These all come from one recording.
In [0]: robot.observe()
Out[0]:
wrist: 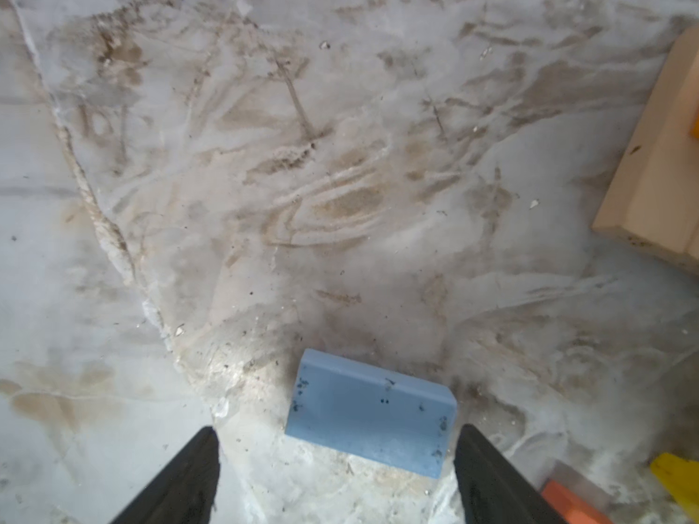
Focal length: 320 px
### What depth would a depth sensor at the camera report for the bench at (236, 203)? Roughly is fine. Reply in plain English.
In camera coordinates, the bench at (236, 203) has a depth of 5 in.

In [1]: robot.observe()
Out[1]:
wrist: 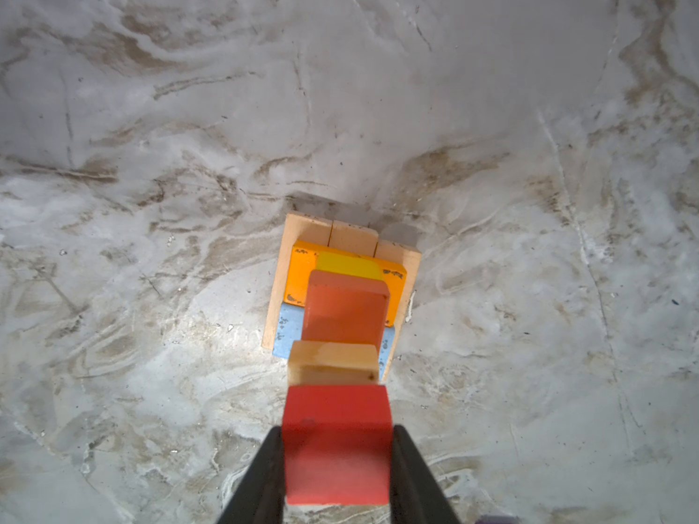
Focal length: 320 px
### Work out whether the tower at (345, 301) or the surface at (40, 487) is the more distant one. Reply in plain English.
Ranking the tower at (345, 301) and the surface at (40, 487) by depth, the farther comes out as the surface at (40, 487).

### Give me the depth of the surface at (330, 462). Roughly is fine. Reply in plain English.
The depth of the surface at (330, 462) is 3 in.

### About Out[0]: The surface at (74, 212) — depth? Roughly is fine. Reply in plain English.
The camera sees the surface at (74, 212) at a depth of 5 in.

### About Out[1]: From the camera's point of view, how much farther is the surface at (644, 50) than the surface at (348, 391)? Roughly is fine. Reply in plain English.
Measured from the camera, the surface at (644, 50) sits behind the surface at (348, 391) by 3 in.

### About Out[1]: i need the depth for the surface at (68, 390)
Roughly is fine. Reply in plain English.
The surface at (68, 390) is at a depth of 8 in.

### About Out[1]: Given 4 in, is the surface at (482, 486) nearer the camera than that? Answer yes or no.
no

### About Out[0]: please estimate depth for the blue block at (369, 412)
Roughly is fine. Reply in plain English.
As far as I can tell, the blue block at (369, 412) is 5 in from the camera.

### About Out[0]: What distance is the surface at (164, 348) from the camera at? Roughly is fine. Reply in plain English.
The estimated depth of the surface at (164, 348) from the camera is 5 in.

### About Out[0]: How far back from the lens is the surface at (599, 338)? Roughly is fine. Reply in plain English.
From where the picture was taken, the surface at (599, 338) is about 5 in away.

